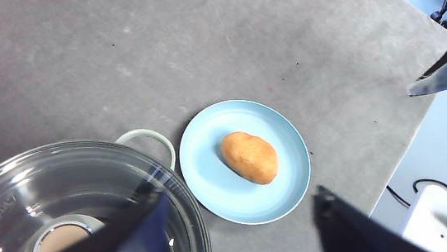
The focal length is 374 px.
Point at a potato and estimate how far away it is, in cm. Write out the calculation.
Location: (249, 157)
Edge pixels: (223, 140), (277, 172)
Apparent size = √((277 - 223)² + (172 - 140)²) = 63 px
Physical size ≈ 9.1 cm
Distance = focal length × physical size / apparent size = 374 × 9.1 / 63 = 54.0 cm
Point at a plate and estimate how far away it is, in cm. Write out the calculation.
Location: (210, 181)
Edge pixels: (191, 119), (296, 204)
Apparent size = √((296 - 191)² + (204 - 119)²) = 135 px
Physical size ≈ 20.0 cm
Distance = focal length × physical size / apparent size = 374 × 20.0 / 135 = 55.4 cm
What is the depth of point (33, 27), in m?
0.600
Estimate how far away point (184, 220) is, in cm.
38.5
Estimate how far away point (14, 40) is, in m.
0.581
